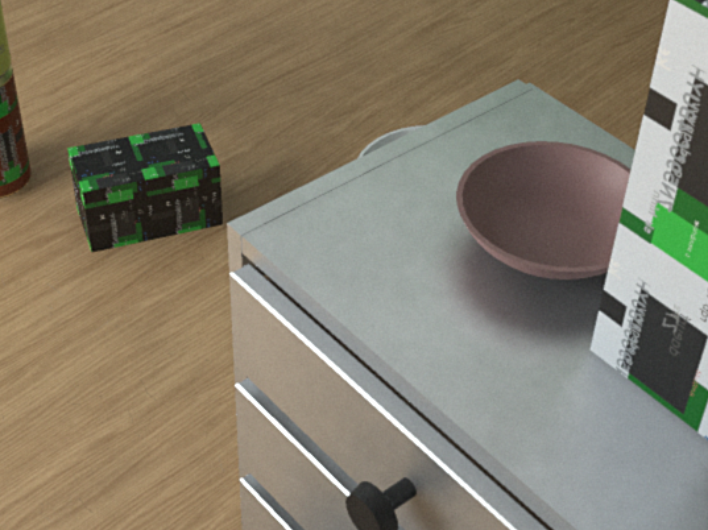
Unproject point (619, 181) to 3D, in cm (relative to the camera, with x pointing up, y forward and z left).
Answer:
(4.2, 64.9, -13.4)

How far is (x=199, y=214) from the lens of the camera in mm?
1141

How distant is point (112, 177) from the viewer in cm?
109.4

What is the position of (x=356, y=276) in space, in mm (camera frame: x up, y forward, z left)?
(-5, 618, -1)

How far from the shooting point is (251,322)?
643 millimetres

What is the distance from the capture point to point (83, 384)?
1.015 meters

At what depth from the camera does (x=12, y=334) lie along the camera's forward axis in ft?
3.452

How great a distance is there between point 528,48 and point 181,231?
46.6 centimetres

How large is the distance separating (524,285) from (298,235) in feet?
0.374

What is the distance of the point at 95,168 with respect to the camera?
110.3 centimetres

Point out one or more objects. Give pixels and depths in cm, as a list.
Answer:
- bowl (545,207): 65.4 cm
- box (147,186): 110.0 cm

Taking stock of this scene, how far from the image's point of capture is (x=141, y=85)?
1.315 m

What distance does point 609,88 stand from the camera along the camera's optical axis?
4.386ft
